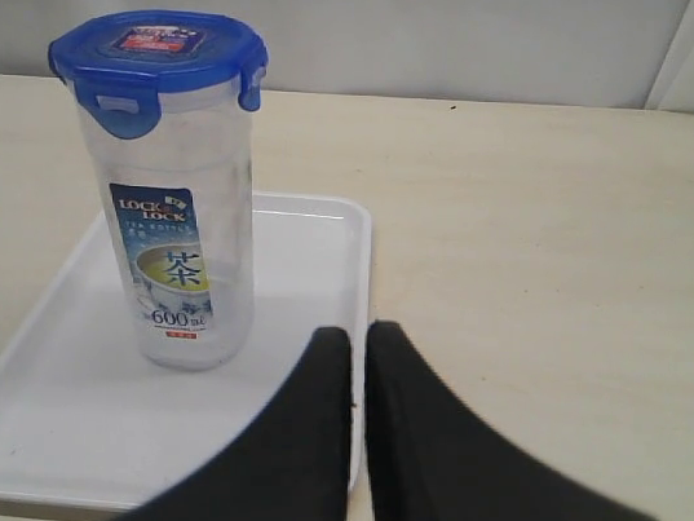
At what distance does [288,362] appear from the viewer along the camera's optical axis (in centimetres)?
38.0

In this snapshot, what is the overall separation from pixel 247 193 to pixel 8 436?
6.82 inches

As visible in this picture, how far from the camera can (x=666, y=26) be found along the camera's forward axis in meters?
0.651

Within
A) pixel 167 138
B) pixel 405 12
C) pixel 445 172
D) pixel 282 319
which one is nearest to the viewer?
pixel 167 138

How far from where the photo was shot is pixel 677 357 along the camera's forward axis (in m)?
0.402

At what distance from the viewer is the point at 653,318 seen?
0.429 meters

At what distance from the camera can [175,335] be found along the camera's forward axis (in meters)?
0.353

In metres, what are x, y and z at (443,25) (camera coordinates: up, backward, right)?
(0.248, -0.664, 0.102)

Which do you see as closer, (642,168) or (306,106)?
(642,168)

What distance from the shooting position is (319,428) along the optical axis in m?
0.080

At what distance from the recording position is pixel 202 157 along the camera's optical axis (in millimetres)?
277

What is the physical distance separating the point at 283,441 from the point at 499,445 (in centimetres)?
2.5

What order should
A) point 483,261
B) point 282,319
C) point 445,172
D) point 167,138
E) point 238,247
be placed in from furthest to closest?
1. point 445,172
2. point 483,261
3. point 282,319
4. point 238,247
5. point 167,138

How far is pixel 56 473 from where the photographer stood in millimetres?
314

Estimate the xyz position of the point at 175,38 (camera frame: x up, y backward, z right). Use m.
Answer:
(0.097, -0.274, -0.075)

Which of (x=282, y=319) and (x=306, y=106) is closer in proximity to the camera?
(x=282, y=319)

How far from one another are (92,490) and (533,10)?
58.8cm

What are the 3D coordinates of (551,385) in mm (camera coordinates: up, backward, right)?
(-72, -377, 117)

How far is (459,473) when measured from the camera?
6.8 centimetres

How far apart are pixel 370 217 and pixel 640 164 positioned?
28.6cm

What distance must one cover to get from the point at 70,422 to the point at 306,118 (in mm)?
403

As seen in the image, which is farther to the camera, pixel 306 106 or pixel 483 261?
pixel 306 106

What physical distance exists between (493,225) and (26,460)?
35.5 centimetres
